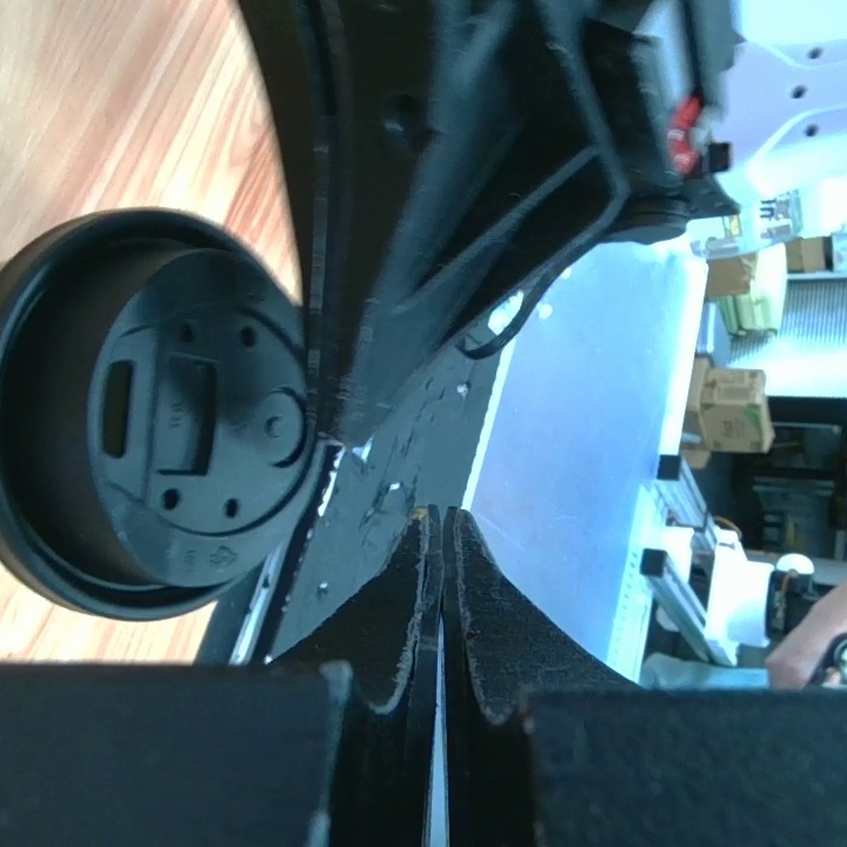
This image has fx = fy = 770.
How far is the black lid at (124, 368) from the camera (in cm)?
15.5
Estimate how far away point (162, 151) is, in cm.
27.0
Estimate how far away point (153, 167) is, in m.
0.267
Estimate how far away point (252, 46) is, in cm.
12.1
